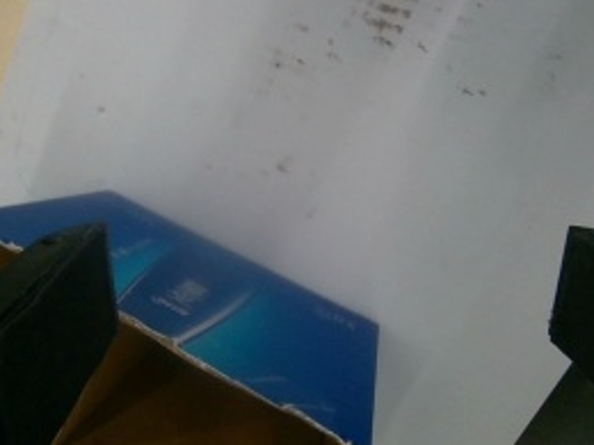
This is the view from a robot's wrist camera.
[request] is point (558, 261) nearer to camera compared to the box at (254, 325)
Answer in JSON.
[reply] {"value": false}
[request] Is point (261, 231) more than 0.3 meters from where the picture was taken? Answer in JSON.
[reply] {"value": true}
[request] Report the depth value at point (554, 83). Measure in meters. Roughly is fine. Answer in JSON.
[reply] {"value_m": 0.34}
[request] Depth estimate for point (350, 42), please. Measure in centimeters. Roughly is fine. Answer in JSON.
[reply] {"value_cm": 35}
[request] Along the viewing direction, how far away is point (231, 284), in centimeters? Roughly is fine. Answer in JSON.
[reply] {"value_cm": 34}
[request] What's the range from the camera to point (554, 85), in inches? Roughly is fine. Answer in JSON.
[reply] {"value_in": 13}
